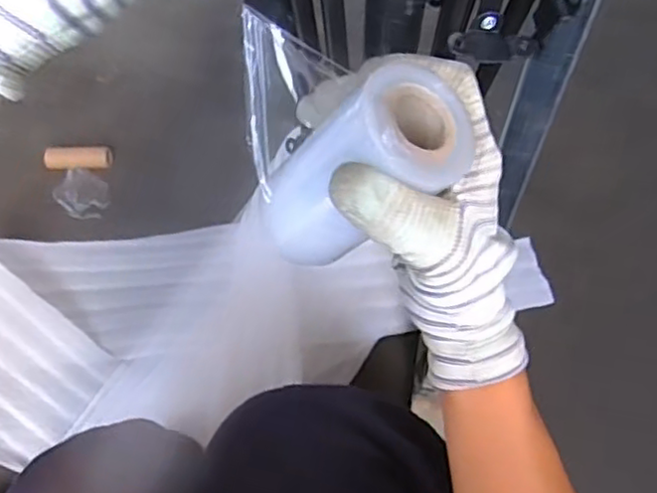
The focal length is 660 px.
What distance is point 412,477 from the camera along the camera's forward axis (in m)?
0.410

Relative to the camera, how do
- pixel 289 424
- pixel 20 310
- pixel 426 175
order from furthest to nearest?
1. pixel 20 310
2. pixel 289 424
3. pixel 426 175

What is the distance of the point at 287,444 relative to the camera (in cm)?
43.0

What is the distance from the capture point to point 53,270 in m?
0.983

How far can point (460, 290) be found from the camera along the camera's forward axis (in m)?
0.275

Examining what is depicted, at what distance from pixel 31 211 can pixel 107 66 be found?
1.041ft

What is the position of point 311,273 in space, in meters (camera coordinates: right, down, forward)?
(-0.023, 0.035, 0.880)

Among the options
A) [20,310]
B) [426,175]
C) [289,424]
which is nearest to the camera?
[426,175]

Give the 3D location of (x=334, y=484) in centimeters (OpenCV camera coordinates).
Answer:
(0.4, 14.5, 41.8)

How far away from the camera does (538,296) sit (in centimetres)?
95.9

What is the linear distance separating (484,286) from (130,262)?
0.820m

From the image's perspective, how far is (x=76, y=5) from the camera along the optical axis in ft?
0.592

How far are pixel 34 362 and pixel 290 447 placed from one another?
59.0 centimetres

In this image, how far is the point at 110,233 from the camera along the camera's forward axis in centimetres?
105.3

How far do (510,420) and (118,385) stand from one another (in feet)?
2.366

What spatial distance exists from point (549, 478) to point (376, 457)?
147 mm

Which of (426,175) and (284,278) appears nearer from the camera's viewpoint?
(426,175)

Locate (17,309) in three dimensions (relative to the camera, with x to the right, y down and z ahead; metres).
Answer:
(-0.410, 0.082, 0.887)

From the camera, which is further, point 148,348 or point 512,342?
point 148,348

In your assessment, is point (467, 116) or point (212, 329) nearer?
point (467, 116)

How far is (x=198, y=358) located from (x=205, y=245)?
179 mm

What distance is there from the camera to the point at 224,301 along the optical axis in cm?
94.6

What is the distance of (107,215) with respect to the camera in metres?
1.065
